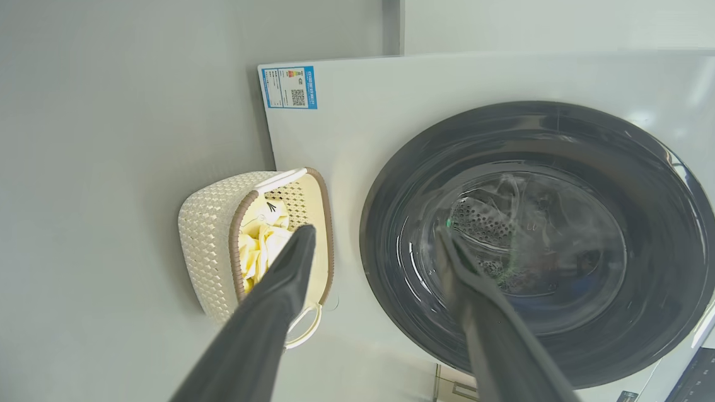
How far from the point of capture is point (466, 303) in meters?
0.081

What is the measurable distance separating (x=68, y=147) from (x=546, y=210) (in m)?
0.622

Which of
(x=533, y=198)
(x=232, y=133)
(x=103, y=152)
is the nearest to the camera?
(x=103, y=152)

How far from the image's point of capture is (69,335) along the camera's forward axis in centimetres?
36.9

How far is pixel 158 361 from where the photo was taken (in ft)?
1.560

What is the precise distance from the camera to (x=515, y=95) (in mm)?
374

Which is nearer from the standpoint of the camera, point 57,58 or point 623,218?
point 57,58

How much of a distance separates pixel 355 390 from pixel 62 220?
1164 mm

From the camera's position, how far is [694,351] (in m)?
0.398

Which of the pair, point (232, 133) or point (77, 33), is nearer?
point (77, 33)

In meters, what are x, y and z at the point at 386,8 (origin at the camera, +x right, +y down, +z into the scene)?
(0.092, -0.597, 0.928)

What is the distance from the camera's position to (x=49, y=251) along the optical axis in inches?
13.48

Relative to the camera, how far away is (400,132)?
1.523 ft

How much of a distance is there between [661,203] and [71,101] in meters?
0.683

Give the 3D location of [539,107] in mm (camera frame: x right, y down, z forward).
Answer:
(216, -111, 350)

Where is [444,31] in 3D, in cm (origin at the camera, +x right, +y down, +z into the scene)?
(25.5, -49.7, 87.3)

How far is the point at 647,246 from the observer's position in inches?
14.79

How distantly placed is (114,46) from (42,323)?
32.5cm

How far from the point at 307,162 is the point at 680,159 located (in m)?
0.523

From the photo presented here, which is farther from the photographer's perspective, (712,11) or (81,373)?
(712,11)

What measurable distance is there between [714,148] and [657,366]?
341 millimetres

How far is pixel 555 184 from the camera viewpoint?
0.420m

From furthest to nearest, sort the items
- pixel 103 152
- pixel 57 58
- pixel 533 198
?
pixel 533 198 → pixel 103 152 → pixel 57 58
